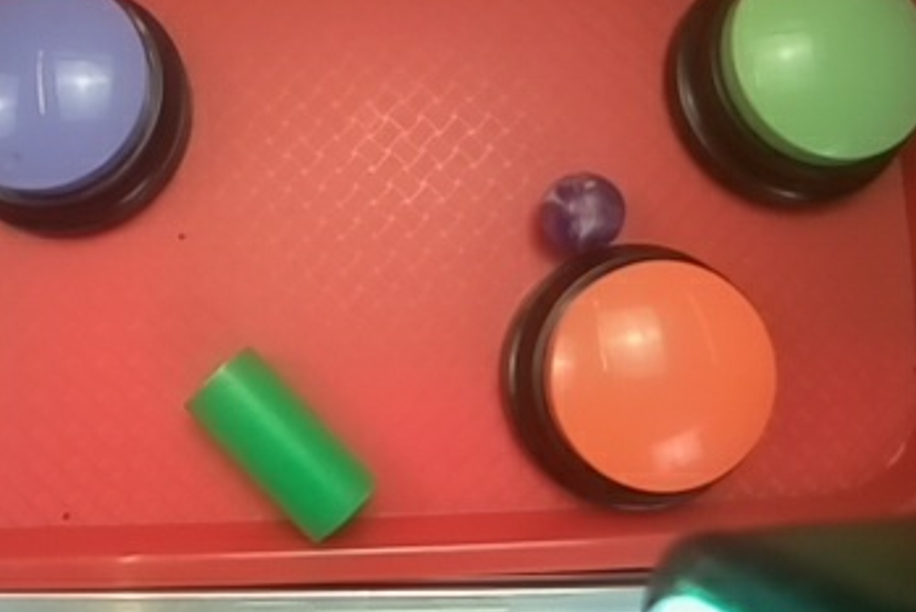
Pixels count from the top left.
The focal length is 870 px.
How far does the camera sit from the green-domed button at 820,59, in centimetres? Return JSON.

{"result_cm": 26.8}

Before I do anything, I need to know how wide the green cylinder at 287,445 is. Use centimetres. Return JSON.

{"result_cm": 2.9}

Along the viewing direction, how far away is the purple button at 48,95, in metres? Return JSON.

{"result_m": 0.269}

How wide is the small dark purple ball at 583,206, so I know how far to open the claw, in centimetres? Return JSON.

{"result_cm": 2.6}

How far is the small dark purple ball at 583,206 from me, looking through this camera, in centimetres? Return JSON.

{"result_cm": 27.4}

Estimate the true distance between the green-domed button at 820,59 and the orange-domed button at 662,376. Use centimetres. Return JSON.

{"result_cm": 11.6}

